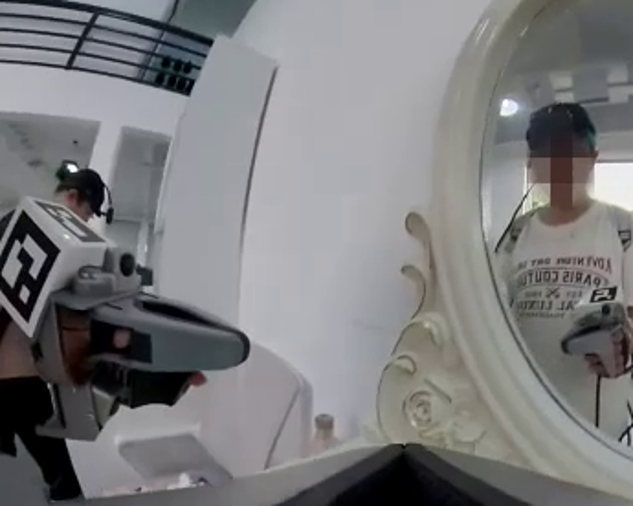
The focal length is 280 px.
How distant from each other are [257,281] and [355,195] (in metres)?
0.474

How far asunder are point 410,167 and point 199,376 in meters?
0.376

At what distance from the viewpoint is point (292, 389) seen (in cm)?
55.1

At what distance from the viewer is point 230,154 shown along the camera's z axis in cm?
101.6

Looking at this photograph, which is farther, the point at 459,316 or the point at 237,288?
the point at 237,288

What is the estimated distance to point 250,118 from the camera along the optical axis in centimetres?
105.2

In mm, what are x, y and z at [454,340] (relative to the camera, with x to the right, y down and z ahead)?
(139, 88, 250)

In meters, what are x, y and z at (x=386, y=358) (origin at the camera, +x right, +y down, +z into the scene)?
(0.099, 0.157, 0.384)

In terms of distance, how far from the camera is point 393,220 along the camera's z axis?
16.40 inches

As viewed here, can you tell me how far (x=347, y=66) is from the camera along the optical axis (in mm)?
612

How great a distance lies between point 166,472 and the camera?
0.712 metres

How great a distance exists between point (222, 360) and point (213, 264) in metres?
0.833

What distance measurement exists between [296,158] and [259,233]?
26.5cm

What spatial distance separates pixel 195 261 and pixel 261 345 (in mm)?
368

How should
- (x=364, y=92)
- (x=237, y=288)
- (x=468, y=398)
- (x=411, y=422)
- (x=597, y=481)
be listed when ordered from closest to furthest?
(x=597, y=481)
(x=468, y=398)
(x=411, y=422)
(x=364, y=92)
(x=237, y=288)

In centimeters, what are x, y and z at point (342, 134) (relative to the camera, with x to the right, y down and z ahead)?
(4.4, -24.7, 57.8)

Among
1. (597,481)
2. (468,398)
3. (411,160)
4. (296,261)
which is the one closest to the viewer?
(597,481)

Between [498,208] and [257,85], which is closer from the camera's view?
[498,208]

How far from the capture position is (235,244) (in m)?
1.020

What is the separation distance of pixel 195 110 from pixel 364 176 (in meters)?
0.765

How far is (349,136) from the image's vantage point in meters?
0.554

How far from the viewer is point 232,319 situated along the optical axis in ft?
3.255

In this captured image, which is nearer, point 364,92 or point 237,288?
point 364,92
